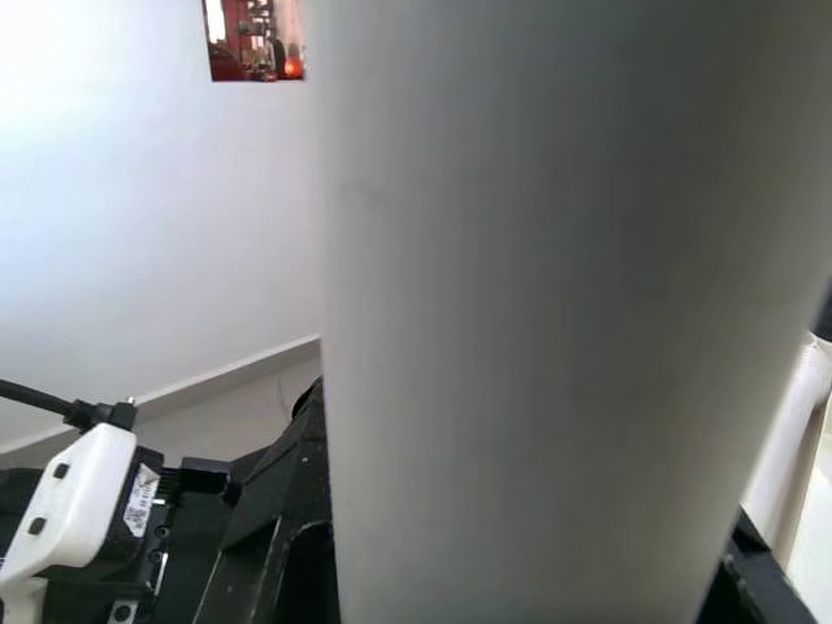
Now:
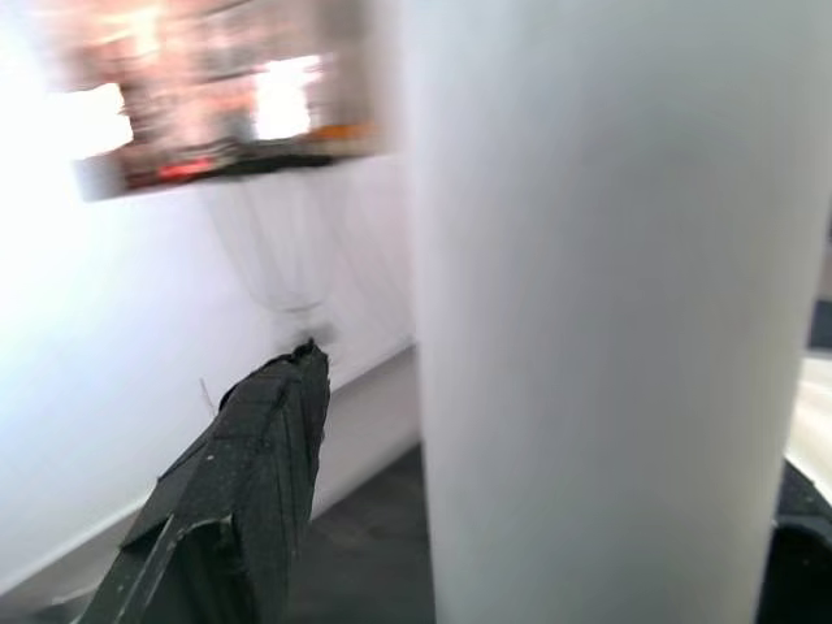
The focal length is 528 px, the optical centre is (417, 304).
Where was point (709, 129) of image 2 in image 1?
out of view
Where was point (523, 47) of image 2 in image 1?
out of view
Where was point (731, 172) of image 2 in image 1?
out of view
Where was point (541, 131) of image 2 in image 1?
out of view
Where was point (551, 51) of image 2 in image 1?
out of view
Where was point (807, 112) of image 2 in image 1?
out of view
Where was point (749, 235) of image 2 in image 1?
out of view
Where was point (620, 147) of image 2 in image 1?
out of view
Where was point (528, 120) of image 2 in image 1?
out of view
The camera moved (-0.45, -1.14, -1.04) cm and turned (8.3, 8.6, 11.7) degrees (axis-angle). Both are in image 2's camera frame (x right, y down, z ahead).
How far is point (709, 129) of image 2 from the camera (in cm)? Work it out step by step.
Same point in image 1: out of view, so can't triangulate
Depth by eye: about 4.5 cm
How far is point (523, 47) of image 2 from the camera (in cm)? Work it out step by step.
Same point in image 1: out of view, so can't triangulate
Depth by eye: about 4.6 cm
